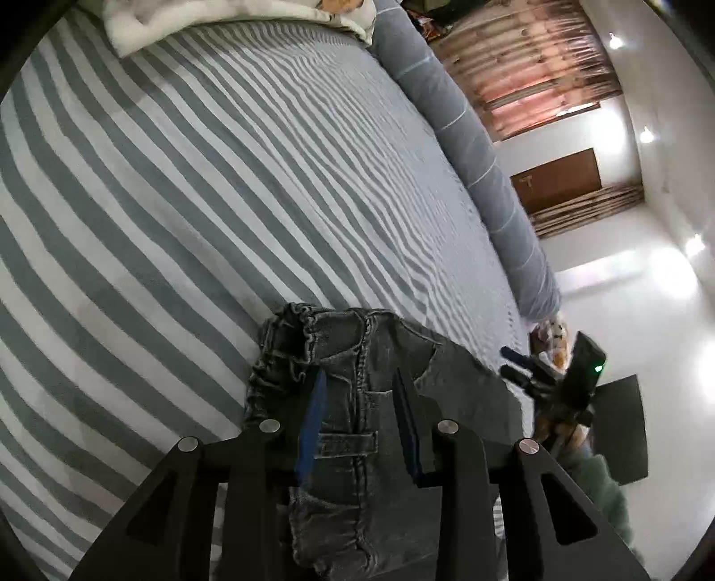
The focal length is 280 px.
What's the camera-distance offset of the spot at (539, 168) beyond the spot at (266, 119)? 99.7 inches
What's the camera depth reading for the spot at (403, 503)? 5.3 inches
Guess how far the spot at (403, 497) is from the lens. 5.3 inches
Is the spot at (367, 126) or the spot at (319, 230) the nearer one? the spot at (319, 230)
How far do you reckon the spot at (403, 503) is from the spot at (403, 497)? 0.2 inches
Say the depth of the spot at (442, 297). 10.9 inches
What is the Euclidean distance between the spot at (442, 297) and the spot at (266, 119)? 9.0 inches
